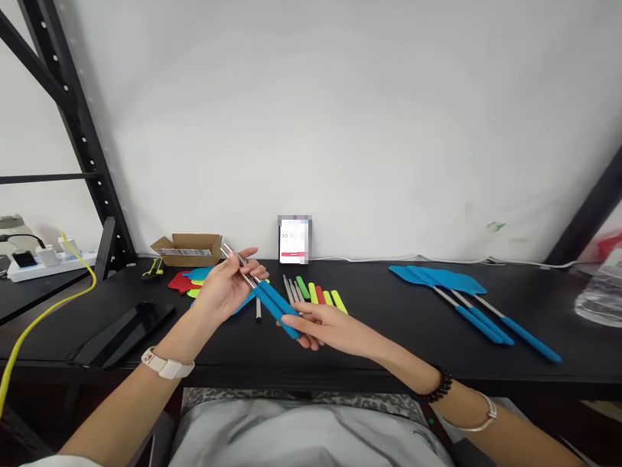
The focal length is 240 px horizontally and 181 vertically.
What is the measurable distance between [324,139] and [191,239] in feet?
1.533

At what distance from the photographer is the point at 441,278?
587mm

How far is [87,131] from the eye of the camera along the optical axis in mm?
468

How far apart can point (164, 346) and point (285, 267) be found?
40.7 centimetres

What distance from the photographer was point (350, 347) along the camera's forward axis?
0.842ft

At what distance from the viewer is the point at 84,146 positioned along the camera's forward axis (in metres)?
0.482

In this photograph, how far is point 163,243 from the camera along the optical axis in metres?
0.612

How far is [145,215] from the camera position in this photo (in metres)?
0.595

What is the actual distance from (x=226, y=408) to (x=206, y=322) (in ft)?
0.909

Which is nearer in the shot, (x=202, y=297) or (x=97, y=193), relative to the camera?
(x=202, y=297)

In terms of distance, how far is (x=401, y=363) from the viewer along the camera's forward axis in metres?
0.254

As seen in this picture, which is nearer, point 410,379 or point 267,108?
point 410,379

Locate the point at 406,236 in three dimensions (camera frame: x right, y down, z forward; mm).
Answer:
(239, 12, 670)

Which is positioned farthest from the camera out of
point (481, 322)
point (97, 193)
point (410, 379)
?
point (97, 193)

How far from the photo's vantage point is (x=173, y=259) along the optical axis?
56.6 cm

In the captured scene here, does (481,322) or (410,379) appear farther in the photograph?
(481,322)

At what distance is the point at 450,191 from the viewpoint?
2.160 feet

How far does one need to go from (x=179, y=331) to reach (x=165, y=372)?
4.8 cm

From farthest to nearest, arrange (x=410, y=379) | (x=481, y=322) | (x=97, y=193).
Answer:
(x=97, y=193), (x=481, y=322), (x=410, y=379)

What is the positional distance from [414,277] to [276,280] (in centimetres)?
30.8

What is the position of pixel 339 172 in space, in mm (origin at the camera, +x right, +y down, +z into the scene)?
(62, -189, 605)

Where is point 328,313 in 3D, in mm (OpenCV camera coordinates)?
(19, 122, 281)

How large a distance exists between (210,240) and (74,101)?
1.511 feet
